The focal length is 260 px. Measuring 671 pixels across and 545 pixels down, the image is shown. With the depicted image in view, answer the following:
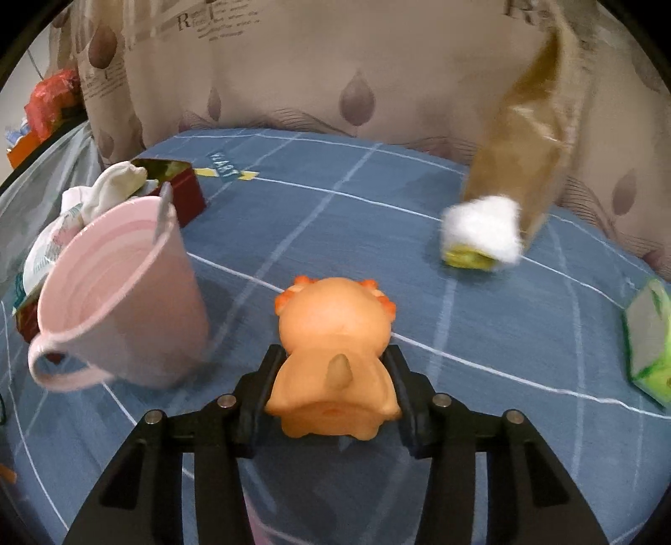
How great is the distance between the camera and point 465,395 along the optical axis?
0.121m

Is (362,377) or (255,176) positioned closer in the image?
(362,377)

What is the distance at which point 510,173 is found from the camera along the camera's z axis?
0.153 metres

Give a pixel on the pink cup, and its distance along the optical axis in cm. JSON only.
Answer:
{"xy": [121, 302], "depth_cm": 7.0}

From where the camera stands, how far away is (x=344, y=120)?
0.339 m

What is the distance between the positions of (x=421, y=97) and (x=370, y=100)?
75mm

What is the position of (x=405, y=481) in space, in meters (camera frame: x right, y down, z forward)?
(0.034, 0.094, 0.094)

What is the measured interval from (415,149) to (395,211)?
0.586 ft

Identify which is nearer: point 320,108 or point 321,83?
point 321,83

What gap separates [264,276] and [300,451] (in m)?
0.115

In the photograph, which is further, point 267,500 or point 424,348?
point 424,348

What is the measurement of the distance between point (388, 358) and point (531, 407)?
11.1 centimetres

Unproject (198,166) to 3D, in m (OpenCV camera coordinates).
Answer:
(-0.197, -0.172, 0.311)

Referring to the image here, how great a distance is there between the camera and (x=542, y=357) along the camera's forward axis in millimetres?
130

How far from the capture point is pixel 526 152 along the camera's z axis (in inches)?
5.19

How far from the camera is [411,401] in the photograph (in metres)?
0.072

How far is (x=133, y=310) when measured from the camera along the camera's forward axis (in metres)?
0.077

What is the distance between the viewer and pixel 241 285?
0.171 m
